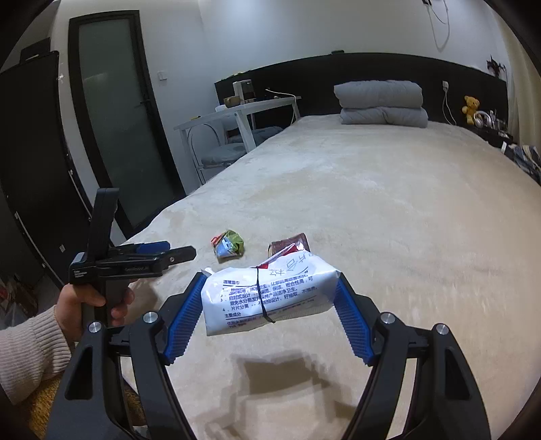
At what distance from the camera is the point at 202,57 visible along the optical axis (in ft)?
5.291

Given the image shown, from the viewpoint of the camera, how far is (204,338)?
0.734 ft

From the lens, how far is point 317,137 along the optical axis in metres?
0.938

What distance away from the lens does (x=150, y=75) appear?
119.9cm

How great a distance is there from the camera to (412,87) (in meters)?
0.851

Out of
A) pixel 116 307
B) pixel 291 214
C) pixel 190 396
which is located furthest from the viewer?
pixel 291 214

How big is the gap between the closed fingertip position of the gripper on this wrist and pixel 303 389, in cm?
13.5

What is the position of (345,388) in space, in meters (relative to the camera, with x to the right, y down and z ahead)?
(0.075, 0.160, 0.146)

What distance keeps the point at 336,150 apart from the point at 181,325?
76.9cm

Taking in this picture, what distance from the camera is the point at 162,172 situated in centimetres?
158.2

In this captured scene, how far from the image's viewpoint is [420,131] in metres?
0.871

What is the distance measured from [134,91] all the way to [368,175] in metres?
1.745

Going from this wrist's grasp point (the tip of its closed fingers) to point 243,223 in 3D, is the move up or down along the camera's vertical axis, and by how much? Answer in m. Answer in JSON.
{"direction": "up", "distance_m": 0.039}

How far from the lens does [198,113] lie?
179.6cm

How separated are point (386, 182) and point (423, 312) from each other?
1.124 feet

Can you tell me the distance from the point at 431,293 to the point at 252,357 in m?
0.231

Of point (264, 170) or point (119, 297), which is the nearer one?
point (119, 297)

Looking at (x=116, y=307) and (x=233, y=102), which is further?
(x=233, y=102)

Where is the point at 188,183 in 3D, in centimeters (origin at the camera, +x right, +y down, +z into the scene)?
(-74.3, -39.1, 182.7)

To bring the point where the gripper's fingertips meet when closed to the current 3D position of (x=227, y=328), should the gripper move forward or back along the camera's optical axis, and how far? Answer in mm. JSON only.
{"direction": "back", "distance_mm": 31}

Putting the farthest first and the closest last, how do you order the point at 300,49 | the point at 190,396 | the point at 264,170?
the point at 300,49, the point at 264,170, the point at 190,396

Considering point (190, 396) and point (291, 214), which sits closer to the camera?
point (190, 396)

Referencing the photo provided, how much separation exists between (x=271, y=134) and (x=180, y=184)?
3.078ft

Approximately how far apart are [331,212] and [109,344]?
380 mm

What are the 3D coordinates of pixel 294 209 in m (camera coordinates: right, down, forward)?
(0.053, -0.031, 0.411)

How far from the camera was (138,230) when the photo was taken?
56.37 inches

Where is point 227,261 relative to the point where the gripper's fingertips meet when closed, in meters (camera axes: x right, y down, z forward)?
(-0.068, 0.023, 0.203)
